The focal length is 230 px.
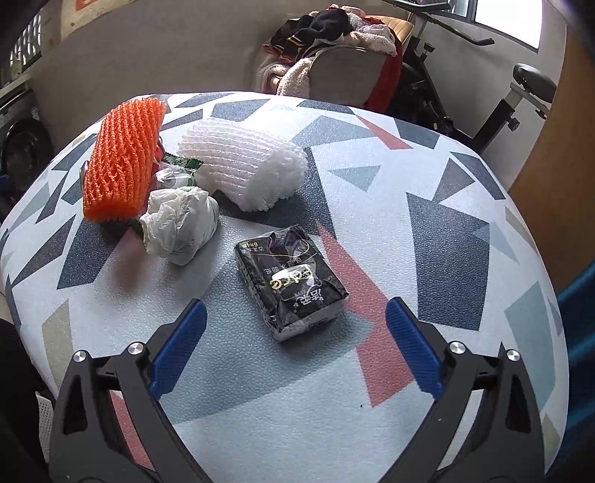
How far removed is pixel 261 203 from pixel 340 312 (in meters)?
0.100

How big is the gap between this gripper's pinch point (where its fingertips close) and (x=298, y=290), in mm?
9

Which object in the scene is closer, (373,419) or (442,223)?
(373,419)

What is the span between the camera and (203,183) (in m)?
0.191

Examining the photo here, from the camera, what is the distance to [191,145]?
0.628 ft

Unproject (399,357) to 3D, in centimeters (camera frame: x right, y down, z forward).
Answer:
(6.3, 7.4, 11.8)

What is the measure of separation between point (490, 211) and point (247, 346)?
31.4 centimetres

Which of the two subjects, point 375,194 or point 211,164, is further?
point 375,194

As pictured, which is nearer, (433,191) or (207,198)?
(207,198)

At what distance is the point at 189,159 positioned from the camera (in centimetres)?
18.8

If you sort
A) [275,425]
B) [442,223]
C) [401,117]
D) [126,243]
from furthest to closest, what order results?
[401,117] → [442,223] → [126,243] → [275,425]

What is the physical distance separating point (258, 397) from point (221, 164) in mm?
170

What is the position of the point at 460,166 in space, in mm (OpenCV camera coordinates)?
(261, -115, 286)

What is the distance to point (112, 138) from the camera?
129mm

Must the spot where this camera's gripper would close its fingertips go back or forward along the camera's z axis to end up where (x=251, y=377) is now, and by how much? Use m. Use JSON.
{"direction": "back", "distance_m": 0.020}

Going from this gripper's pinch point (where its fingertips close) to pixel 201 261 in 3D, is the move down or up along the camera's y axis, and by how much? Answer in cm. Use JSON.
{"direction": "up", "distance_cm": 1.9}

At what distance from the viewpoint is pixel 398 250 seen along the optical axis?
0.171 metres

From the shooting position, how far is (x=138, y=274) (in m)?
0.143

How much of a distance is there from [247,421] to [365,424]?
0.214 feet

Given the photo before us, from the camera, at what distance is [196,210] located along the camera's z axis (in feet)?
0.442

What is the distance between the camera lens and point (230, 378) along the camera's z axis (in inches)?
4.23

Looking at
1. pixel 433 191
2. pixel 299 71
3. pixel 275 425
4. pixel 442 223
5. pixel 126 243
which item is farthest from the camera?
pixel 299 71

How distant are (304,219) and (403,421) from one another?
0.543ft

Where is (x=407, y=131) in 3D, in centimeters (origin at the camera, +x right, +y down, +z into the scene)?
(19.7, -19.1, 34.4)

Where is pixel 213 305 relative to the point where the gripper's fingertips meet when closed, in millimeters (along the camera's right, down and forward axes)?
(-55, 7, 6)

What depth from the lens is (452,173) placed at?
26.5 cm

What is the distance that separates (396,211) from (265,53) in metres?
1.043
